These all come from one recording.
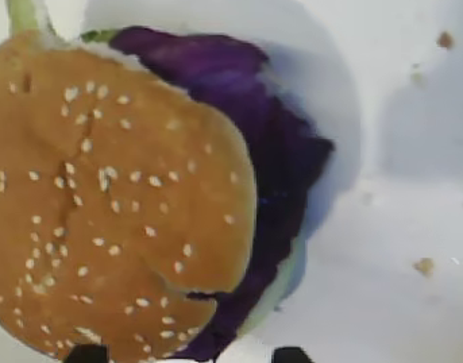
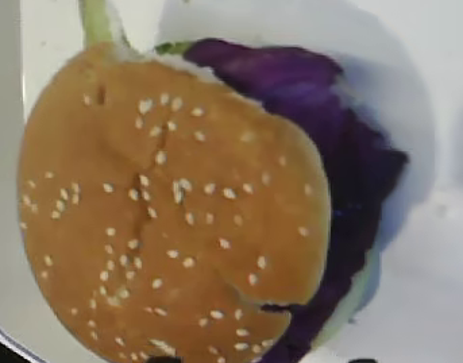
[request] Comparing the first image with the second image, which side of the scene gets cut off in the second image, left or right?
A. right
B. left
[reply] A
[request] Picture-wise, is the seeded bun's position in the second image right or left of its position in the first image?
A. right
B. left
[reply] A
